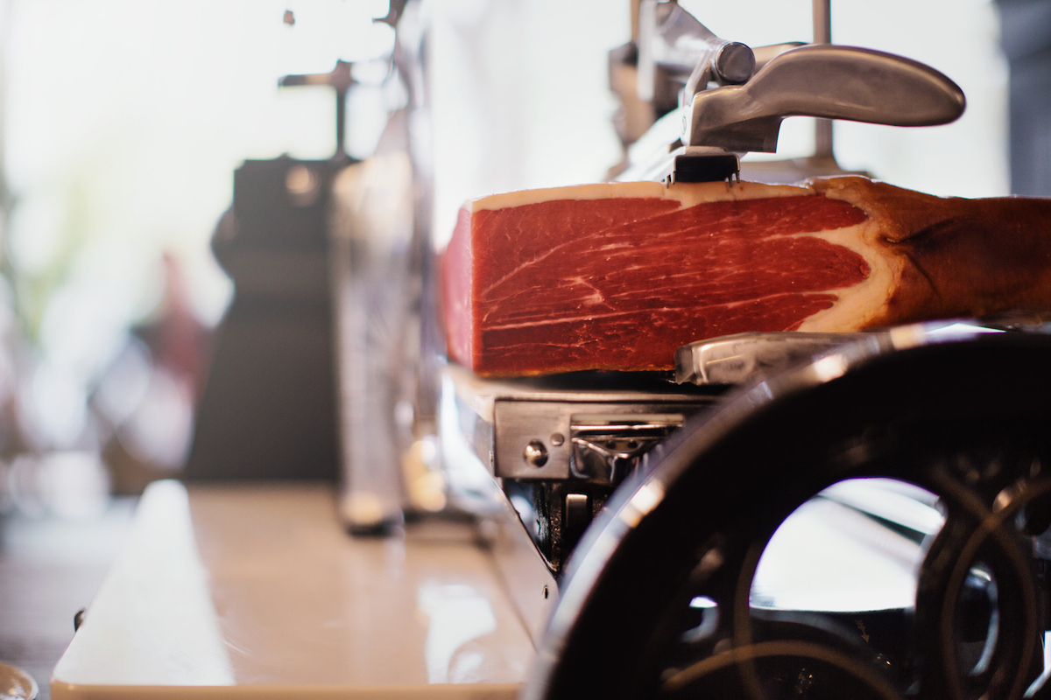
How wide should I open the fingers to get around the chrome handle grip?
3.9 cm

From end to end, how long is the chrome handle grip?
14.0 cm

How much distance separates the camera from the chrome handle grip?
45.2 cm

